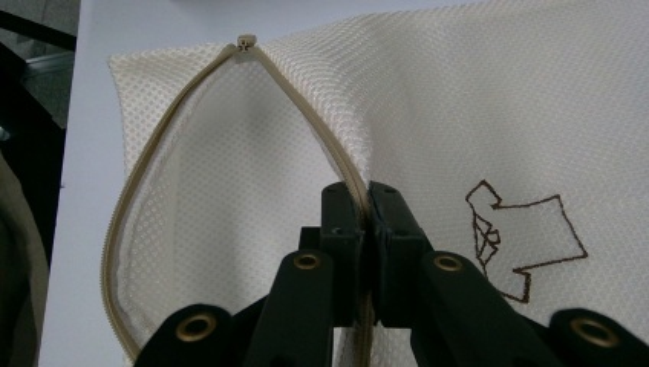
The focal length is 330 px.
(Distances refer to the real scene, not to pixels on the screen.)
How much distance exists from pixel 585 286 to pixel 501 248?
0.128 ft

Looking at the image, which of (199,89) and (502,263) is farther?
(199,89)

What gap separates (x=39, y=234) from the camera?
0.296 meters

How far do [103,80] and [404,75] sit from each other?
0.221 m

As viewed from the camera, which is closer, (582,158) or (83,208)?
(582,158)

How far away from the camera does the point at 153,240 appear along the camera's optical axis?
0.164 meters

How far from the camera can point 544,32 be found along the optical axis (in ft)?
0.712

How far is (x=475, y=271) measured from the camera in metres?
0.065

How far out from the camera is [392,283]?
0.246 ft

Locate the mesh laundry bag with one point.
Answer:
[476, 100]

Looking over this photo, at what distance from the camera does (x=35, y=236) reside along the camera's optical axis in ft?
0.967

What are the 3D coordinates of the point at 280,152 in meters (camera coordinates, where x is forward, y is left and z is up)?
(0.179, 0.023, 0.017)

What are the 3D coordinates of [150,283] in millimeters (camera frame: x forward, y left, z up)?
(158, 82, -48)

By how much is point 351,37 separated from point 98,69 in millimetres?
200

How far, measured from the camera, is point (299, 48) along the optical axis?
170mm

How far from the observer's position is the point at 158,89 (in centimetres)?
18.9

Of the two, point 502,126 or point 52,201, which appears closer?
point 502,126

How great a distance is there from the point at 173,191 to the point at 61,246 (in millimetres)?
89
